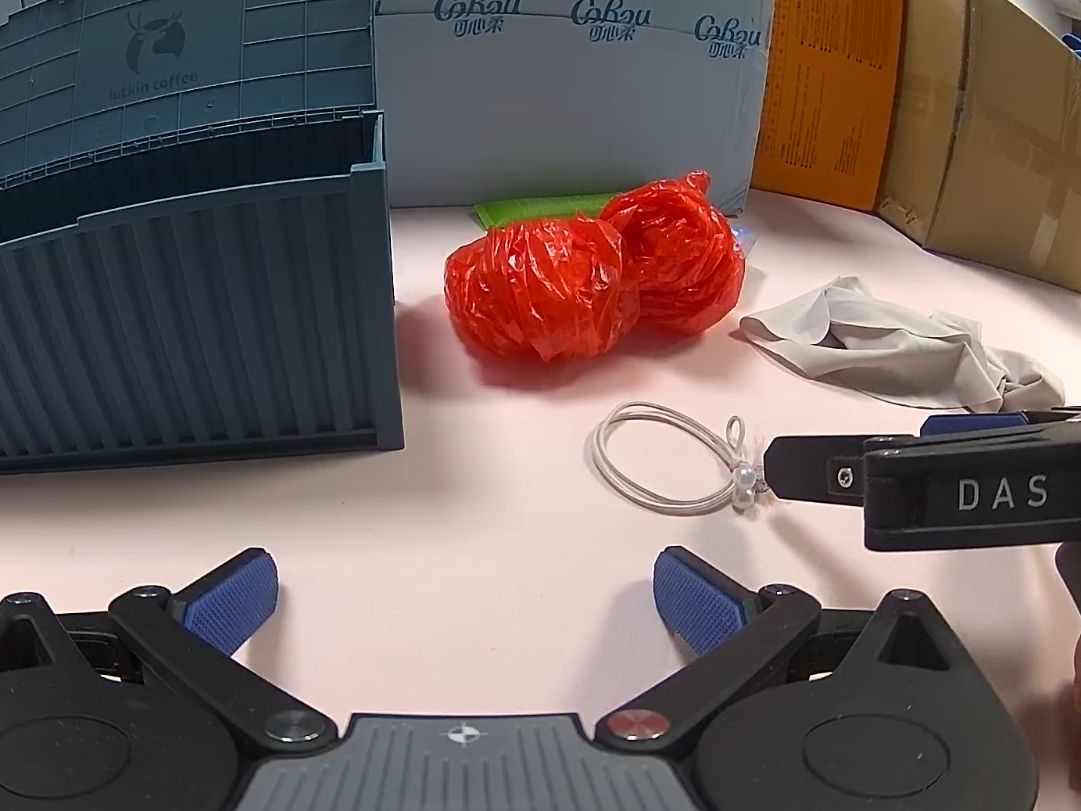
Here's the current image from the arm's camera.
> Quick one: depth of the red plastic bag near column 542, row 287?
A. 0.100 m
B. 0.049 m
C. 0.024 m
D. 0.205 m
D
> Distance from the red plastic bag near column 542, row 287 to the slate-blue ribbed plastic storage box near column 164, row 276?
A. 0.127 m
B. 0.078 m
A
> depth from camera for the slate-blue ribbed plastic storage box
A. 0.228 m
B. 0.147 m
B
> Tell me if the red plastic bag near column 542, row 287 would slide into a 0.1 m opening without touching the sides.
A. Yes
B. No
A
